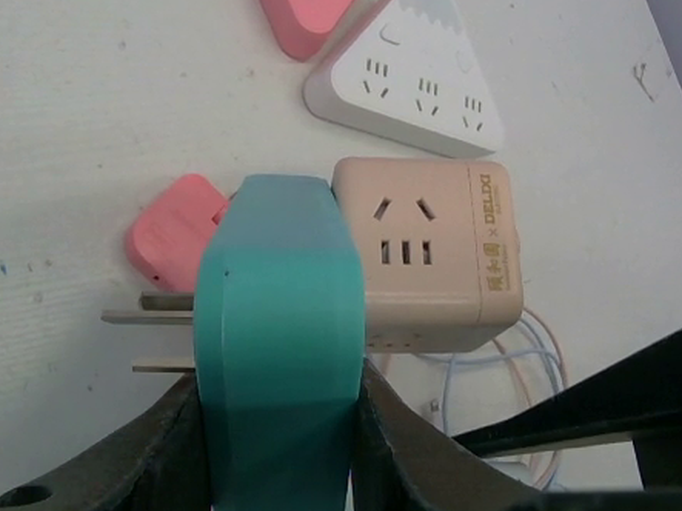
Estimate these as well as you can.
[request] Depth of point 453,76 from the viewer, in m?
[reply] 0.404 m
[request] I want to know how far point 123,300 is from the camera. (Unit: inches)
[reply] 10.8 in
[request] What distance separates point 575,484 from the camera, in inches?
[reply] 16.5 in
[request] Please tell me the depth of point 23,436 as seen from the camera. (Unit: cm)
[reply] 23.7 cm
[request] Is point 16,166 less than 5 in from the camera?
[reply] no
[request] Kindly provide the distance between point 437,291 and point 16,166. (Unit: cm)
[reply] 20.1 cm
